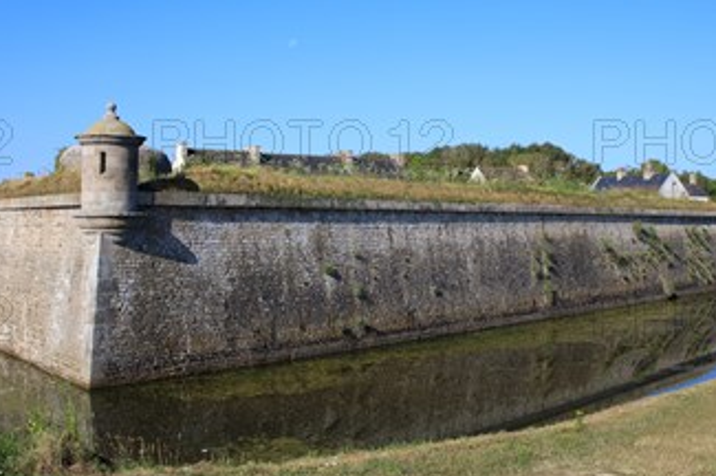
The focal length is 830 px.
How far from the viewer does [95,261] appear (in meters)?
15.1

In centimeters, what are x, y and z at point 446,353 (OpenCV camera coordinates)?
(203, 265, 1919)

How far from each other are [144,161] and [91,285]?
3.75m

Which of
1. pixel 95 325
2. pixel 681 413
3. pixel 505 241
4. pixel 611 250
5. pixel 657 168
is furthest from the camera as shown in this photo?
pixel 657 168

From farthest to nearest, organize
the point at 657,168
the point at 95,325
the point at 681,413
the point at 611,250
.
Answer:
the point at 657,168 → the point at 611,250 → the point at 95,325 → the point at 681,413

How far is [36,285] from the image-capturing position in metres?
17.5

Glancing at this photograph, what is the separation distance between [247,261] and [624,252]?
1794 cm

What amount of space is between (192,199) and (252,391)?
4080mm

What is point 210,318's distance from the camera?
16.6m

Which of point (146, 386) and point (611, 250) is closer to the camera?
point (146, 386)

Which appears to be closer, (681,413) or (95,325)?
(681,413)

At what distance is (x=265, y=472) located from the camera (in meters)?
8.18

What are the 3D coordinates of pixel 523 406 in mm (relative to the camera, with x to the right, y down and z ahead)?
(2844, 2893, 14405)

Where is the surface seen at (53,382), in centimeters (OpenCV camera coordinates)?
(-560, 265, 1553)

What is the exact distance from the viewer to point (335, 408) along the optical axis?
1391cm

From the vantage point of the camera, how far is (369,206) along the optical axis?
20.5m

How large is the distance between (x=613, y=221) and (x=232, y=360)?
19092mm

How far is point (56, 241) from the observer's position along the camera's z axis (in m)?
16.9

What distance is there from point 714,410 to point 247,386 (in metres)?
7.99

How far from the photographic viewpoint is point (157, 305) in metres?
15.9

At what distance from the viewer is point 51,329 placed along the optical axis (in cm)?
1635

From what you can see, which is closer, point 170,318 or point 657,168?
point 170,318

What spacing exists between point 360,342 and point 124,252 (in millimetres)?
6173
